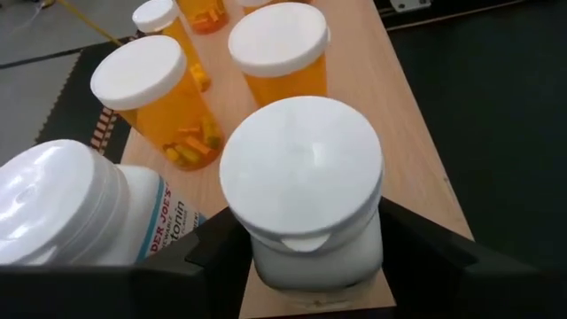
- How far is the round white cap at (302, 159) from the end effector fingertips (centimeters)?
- It's 4.5 centimeters.
